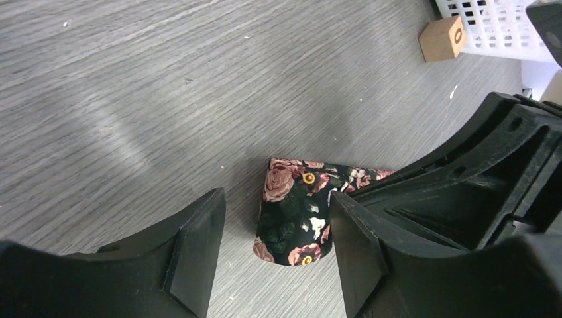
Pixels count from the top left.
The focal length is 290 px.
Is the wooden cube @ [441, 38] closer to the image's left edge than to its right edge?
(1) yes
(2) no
(2) no
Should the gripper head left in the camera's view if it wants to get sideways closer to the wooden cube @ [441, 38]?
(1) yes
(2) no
(2) no
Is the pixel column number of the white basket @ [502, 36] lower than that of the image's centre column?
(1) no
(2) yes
(1) no
